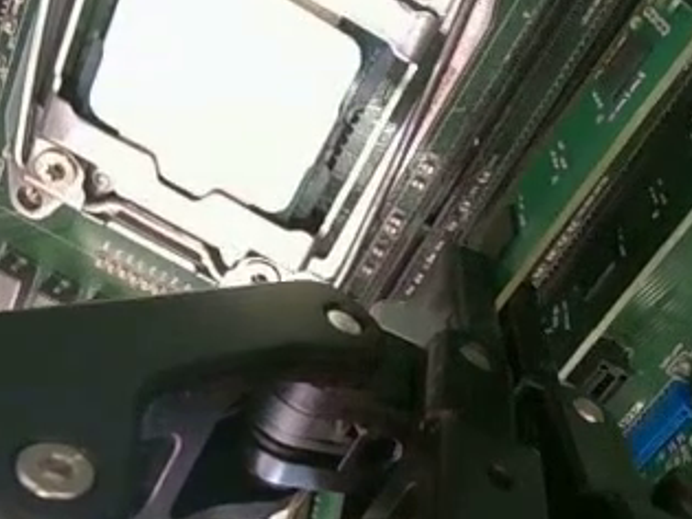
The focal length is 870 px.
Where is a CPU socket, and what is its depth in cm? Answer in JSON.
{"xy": [229, 58], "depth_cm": 15.8}
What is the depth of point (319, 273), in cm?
18.3
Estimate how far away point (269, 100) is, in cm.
16.1
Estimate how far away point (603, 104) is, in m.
0.15
